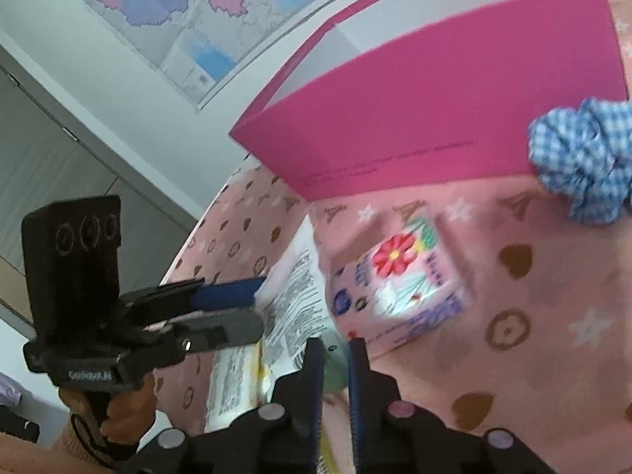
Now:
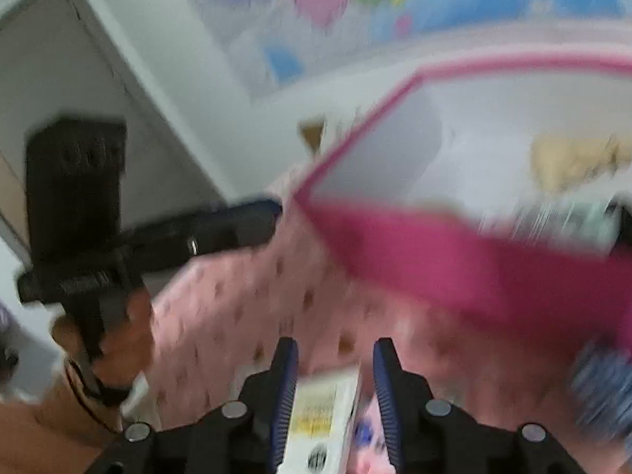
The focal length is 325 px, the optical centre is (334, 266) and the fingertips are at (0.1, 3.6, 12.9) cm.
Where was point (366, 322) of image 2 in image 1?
[330, 224]
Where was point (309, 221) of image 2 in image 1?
[262, 165]
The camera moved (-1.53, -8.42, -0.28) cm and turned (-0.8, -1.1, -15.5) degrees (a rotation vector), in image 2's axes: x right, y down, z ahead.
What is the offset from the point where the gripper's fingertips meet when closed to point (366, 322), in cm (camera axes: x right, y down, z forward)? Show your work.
Same point in image 1: (330, 224)
Lens distortion: small
With the camera's turn undone = (330, 224) rotated by (0.8, 1.1, 15.5) degrees = (348, 221)
Disparity in y = 221 - 322 = -101 px
Pixels from centre = 221 - 266 = -45 px
Depth = (focal length * move down - pixels from centre * move ahead) / disparity = (325 * (-8.42) - (-45) * (-0.28)) / (-101) = (-2736.5 - 12.6) / (-101) = -2749.1 / (-101) = 27.2 cm
Right of the camera = (x - centre x) * depth / focal length = (366 - 334) * 27.2 / 325 = 2.7 cm
Down from the camera = (y - centre y) * depth / focal length = (322 - 266) * 27.2 / 325 = 4.7 cm
From the fingertips = (right, down, depth) - fingertips = (2.7, 4.7, 27.2) - (0.1, 3.6, 12.9) = (2.6, 1.1, 14.3) cm
If I closed now, would that point be between the fingertips? no
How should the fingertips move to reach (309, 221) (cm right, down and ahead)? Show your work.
Same point in image 1: (262, 165)
Lens distortion: too large to triangulate
Estimated depth: about 27.2 cm
Right of the camera = (x - centre x) * depth / focal length = (309 - 334) * 27.2 / 325 = -2.1 cm
Down from the camera = (y - centre y) * depth / focal length = (221 - 266) * 27.2 / 325 = -3.8 cm
From the fingertips = (right, down, depth) - fingertips = (-2.1, -3.8, 27.2) - (0.1, 3.6, 12.9) = (-2.2, -7.4, 14.3) cm
If I closed now, would that point be between the fingertips? no
